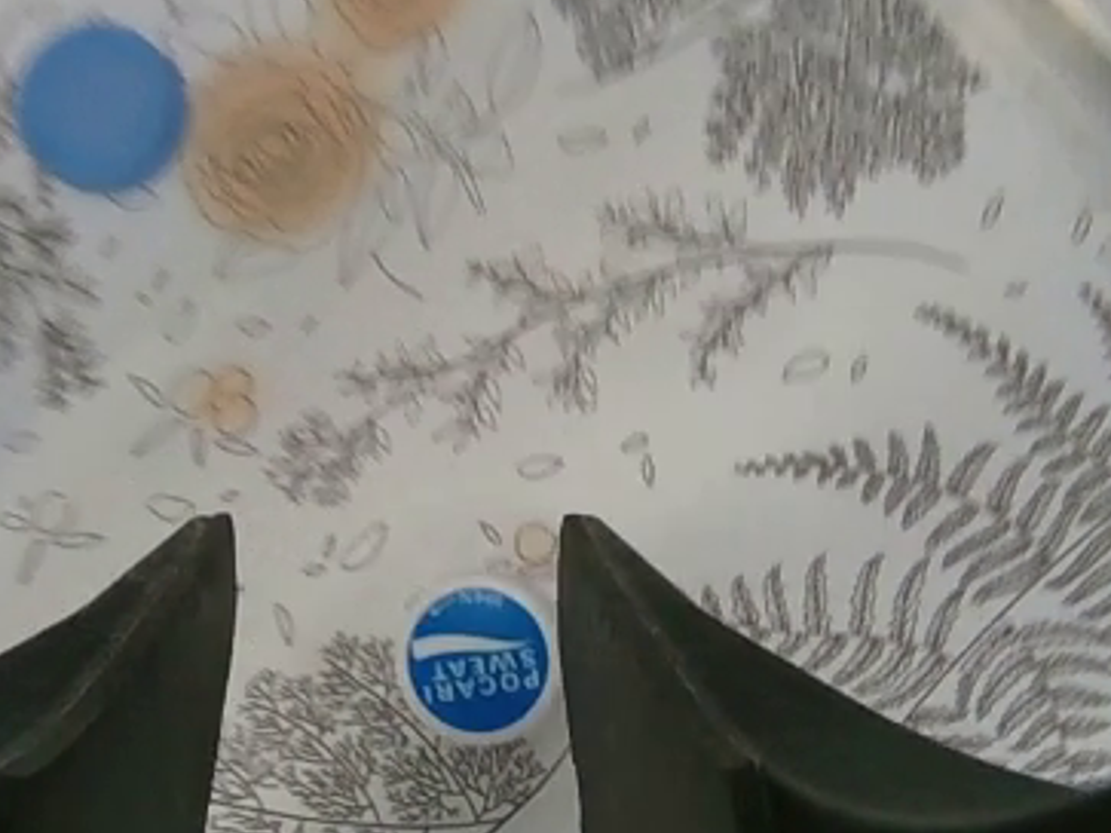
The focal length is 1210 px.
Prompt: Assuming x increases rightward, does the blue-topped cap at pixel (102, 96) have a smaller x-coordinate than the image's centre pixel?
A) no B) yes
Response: B

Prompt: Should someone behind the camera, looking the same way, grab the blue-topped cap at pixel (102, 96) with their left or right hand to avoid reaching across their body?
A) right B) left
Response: B

